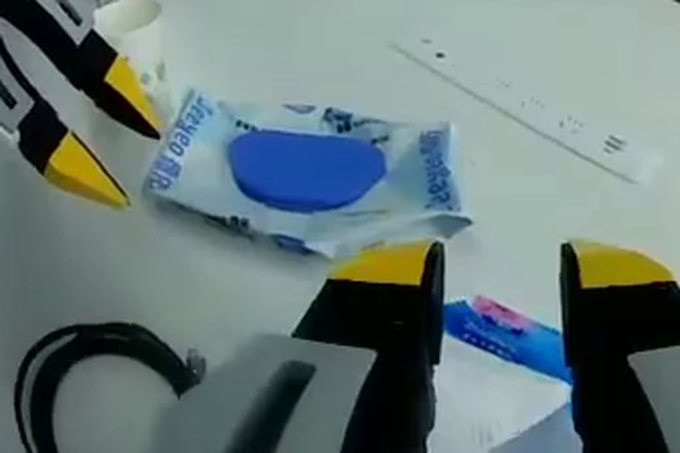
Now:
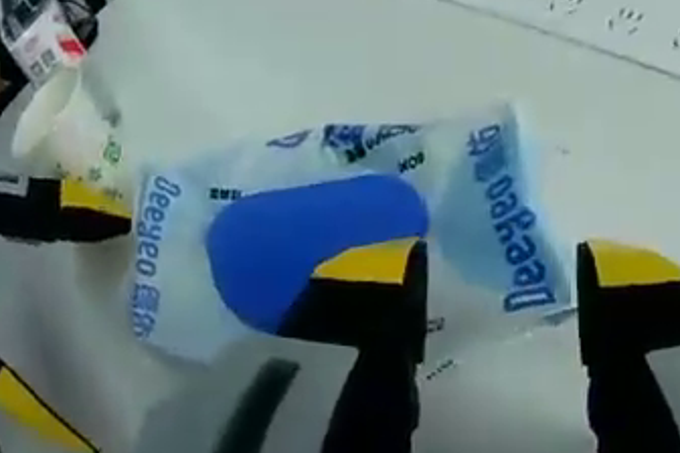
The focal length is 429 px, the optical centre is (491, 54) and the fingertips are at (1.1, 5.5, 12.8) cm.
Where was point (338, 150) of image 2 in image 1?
[333, 124]
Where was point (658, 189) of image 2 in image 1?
[526, 194]
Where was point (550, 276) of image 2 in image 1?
[453, 201]
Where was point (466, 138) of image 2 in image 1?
[418, 134]
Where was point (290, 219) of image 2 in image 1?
[294, 152]
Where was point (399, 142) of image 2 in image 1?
[375, 128]
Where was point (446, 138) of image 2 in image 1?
[405, 132]
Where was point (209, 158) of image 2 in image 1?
[239, 104]
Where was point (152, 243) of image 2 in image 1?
[186, 136]
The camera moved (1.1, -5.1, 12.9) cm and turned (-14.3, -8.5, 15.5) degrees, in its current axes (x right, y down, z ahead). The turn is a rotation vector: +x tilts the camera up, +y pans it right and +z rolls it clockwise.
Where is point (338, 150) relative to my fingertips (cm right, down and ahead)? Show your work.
In image 1: (333, 124)
Lens distortion: small
With the camera's turn undone = (333, 124) rotated by (14.3, 8.5, -15.5) degrees = (413, 46)
Shift in y = 46 - 150 = -104 px
Pixels from centre = 46 - 54 = -8 px
Depth = (focal length · move down - pixels from centre · move ahead) / shift = (429 · (-5.1) - (-8) · 12.9) / (-104) = (-2187.9 - (-103.2)) / (-104) = -2084.7 / (-104) = 20.0 cm
Right of the camera ≈ -7.7 cm
Down from the camera ≈ 4.8 cm
From the fingertips = (right, down, depth) - fingertips = (-7.7, 4.8, 20.0) - (1.1, 5.5, 12.8) = (-8.8, -0.7, 7.2) cm
Would closing now pinch that exact spot? no
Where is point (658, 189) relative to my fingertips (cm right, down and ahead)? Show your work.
In image 1: (526, 194)
Lens distortion: noticeable, but triangulation still works here
With the camera's turn undone = (526, 194) rotated by (14.3, 8.5, -15.5) degrees = (610, 63)
Shift in y = 63 - 189 = -126 px
Pixels from centre = 63 - 54 = 9 px
Depth = (focal length · move down - pixels from centre · move ahead) / shift = (429 · (-5.1) - 9 · 12.9) / (-126) = (-2187.9 - 116.1) / (-126) = -2304 / (-126) = 18.3 cm
Right of the camera ≈ 7.8 cm
Down from the camera ≈ 6.3 cm
From the fingertips = (right, down, depth) - fingertips = (7.8, 6.3, 18.3) - (1.1, 5.5, 12.8) = (6.7, 0.8, 5.5) cm
Would closing now pinch that exact spot? no
